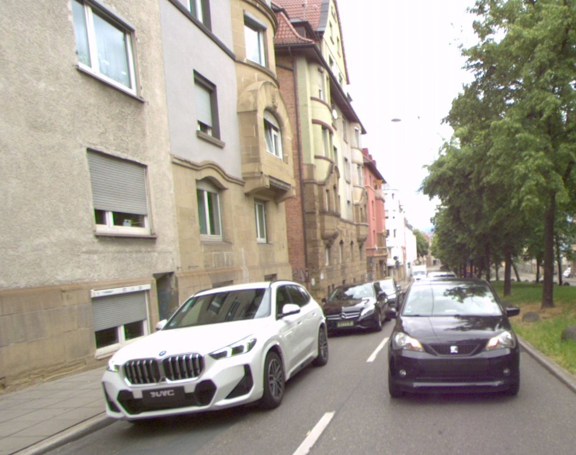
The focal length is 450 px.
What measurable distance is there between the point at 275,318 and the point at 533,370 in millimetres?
4066

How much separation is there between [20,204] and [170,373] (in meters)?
4.97

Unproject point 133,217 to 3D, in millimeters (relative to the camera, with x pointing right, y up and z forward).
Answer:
(-3224, 146, 11939)

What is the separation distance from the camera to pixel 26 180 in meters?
9.29

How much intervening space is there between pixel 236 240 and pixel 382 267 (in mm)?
39299

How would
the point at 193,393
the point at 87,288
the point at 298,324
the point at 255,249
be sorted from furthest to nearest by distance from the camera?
the point at 255,249 > the point at 87,288 > the point at 298,324 > the point at 193,393

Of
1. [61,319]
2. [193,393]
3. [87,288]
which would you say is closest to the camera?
[193,393]

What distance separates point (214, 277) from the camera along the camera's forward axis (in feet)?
47.9

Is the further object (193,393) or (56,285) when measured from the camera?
(56,285)

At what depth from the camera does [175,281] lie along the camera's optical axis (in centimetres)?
1277

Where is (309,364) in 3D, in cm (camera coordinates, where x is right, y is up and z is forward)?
(39, -224, 746)

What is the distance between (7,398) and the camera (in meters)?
8.22

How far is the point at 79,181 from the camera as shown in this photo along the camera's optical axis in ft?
34.1

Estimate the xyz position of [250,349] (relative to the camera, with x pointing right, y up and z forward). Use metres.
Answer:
(-0.39, -1.44, 5.57)

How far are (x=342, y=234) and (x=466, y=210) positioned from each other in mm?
14671

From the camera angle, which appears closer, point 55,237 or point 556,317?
point 55,237

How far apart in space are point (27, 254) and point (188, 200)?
207 inches

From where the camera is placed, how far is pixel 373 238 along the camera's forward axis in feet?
156

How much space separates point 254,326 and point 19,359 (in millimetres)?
3741

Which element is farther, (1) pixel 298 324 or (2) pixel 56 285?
(2) pixel 56 285

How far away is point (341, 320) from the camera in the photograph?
12.0 m

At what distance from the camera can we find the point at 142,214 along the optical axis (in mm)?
12194

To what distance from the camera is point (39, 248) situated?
9299 mm
